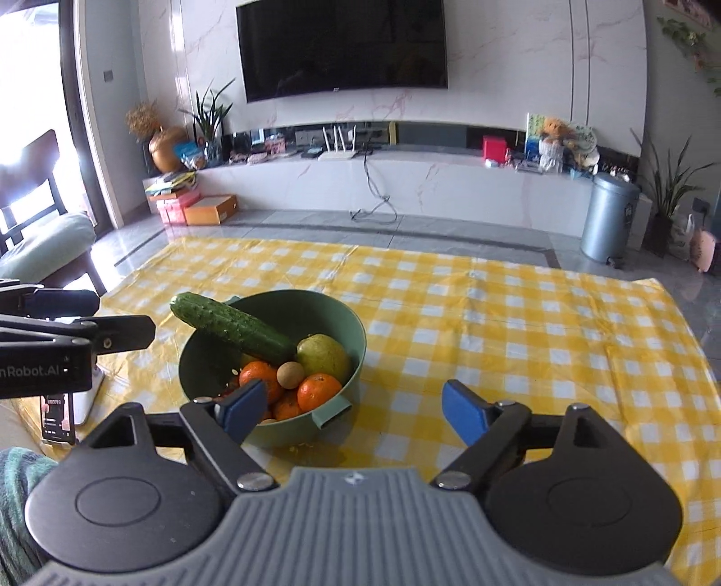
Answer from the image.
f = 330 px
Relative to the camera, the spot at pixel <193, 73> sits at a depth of 1790 mm.
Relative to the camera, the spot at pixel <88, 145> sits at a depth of 1809 mm.
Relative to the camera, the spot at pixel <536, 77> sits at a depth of 1308 mm.
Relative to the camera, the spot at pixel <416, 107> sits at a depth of 1644 mm.
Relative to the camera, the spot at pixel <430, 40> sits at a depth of 1302 mm.
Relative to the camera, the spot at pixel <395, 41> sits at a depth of 1357 mm.
